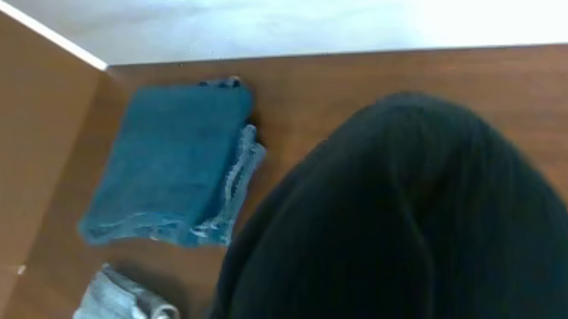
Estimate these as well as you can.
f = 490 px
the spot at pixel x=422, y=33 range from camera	0.526 meters
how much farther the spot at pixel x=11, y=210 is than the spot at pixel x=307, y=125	0.225 meters
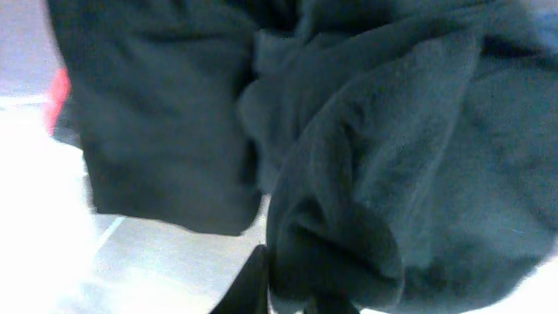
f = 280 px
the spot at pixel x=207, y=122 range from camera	0.166 meters
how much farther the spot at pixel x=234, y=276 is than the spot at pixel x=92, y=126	0.097 meters
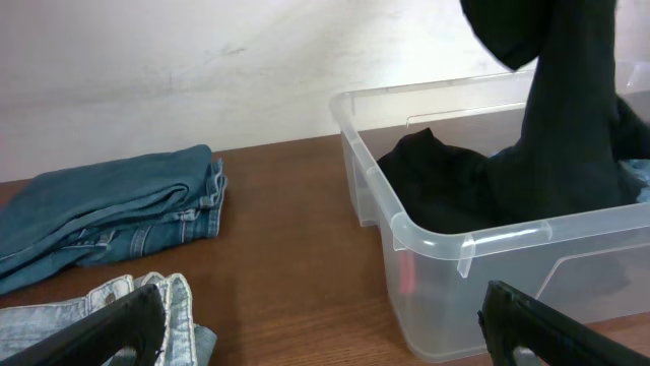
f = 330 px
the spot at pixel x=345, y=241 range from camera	0.370 meters
